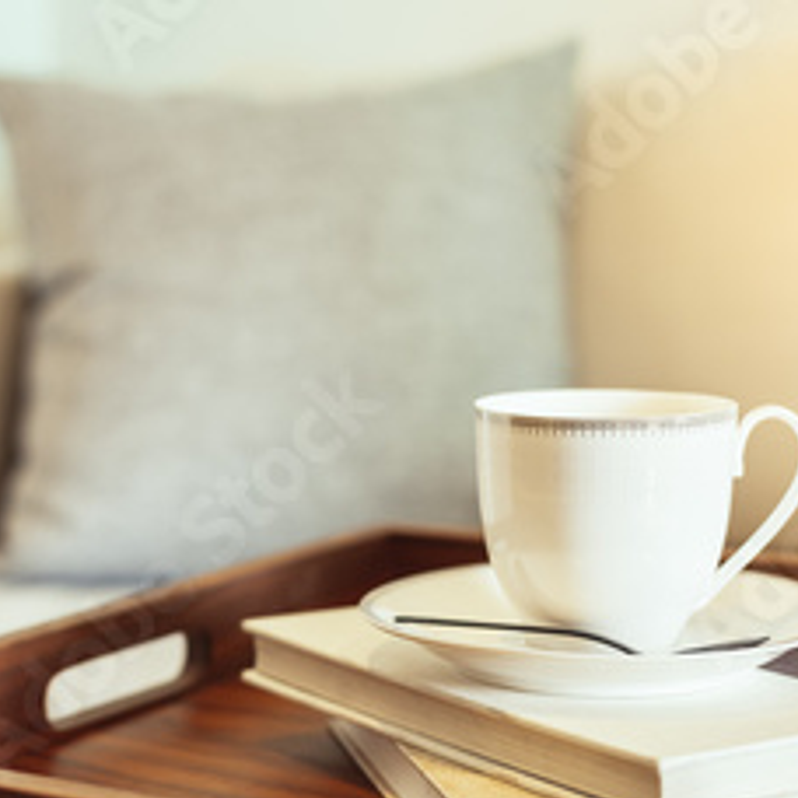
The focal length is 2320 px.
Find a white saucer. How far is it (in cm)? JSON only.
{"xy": [600, 663], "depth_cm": 76.4}
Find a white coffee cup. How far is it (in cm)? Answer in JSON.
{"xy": [621, 502], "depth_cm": 76.8}
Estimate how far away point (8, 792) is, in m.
0.710
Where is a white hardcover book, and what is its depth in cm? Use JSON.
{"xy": [645, 736], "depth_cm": 72.6}
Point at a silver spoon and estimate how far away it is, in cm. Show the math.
Location: (575, 635)
Edges: (397, 617), (768, 642)
Size in the image = √((768 - 397)² + (642 - 617)²) = 372 px
Actual size ≈ 12.8 cm
Distance from the camera = focal length × actual size / size in the image = 2320 × 12.8 / 372 = 79.8 cm
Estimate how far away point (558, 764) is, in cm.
74.2
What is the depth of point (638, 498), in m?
0.768
